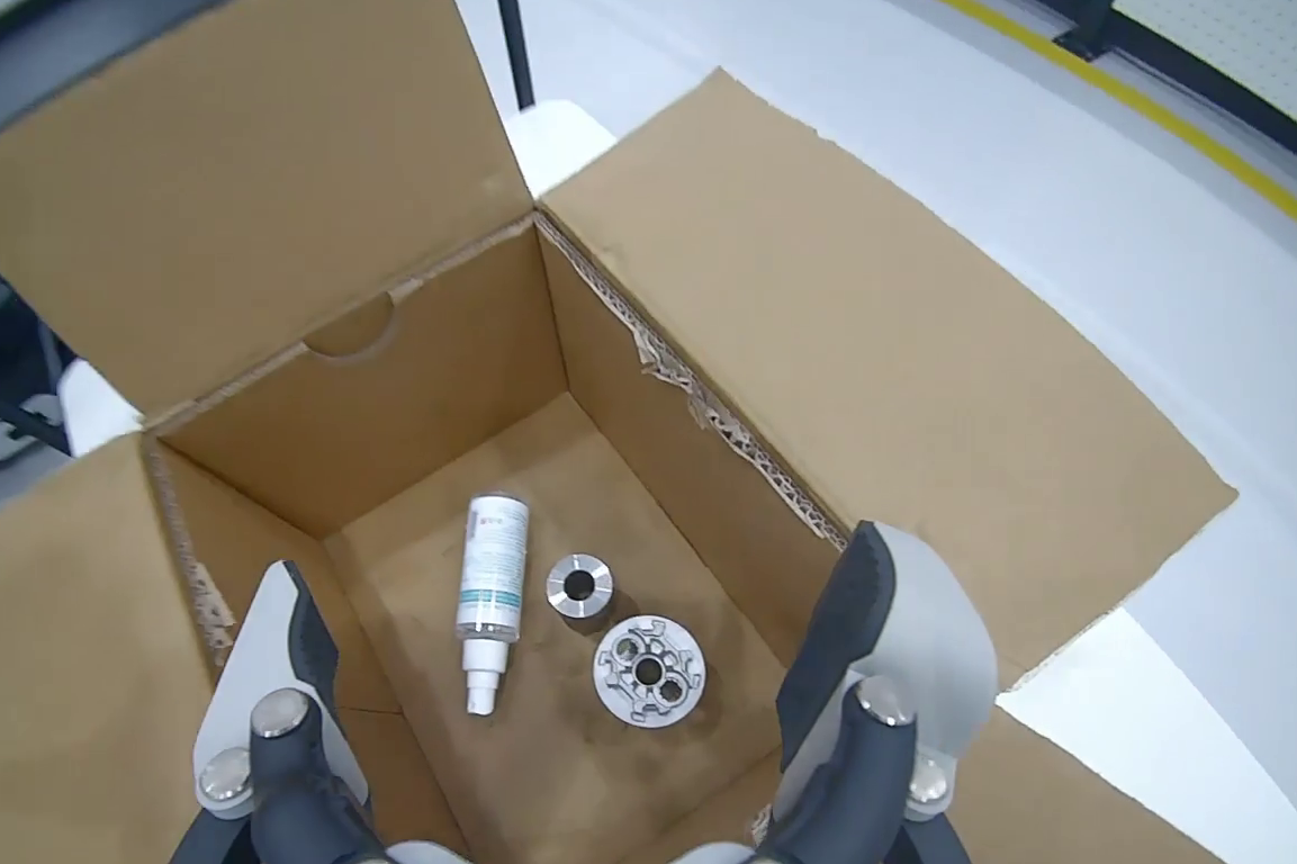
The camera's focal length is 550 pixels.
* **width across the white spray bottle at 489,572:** 1.4 inches.
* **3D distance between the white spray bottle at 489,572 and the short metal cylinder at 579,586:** 2.1 inches.
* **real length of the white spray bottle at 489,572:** 5.1 inches.
